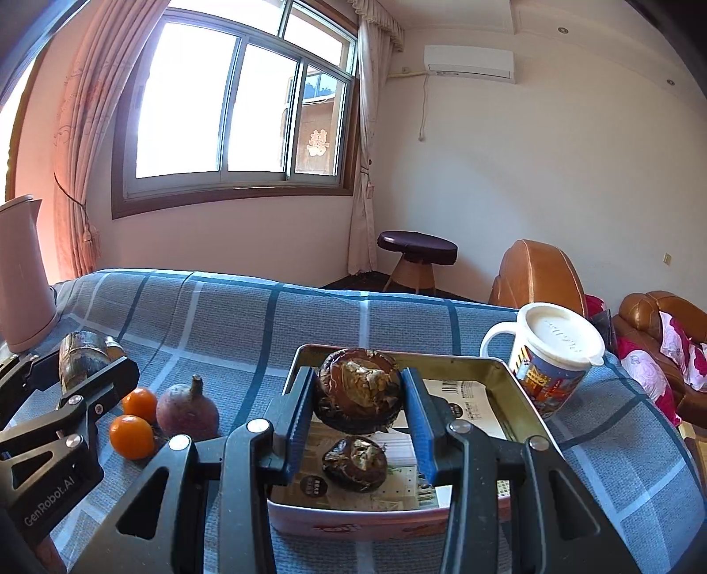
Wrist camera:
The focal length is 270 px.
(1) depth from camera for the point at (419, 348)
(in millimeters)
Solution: 286
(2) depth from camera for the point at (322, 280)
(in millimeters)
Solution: 2191
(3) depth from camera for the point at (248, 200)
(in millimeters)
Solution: 1353
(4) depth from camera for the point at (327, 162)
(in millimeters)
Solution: 1921
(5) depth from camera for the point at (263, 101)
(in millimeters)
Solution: 1242
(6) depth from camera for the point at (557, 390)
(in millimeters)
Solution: 185
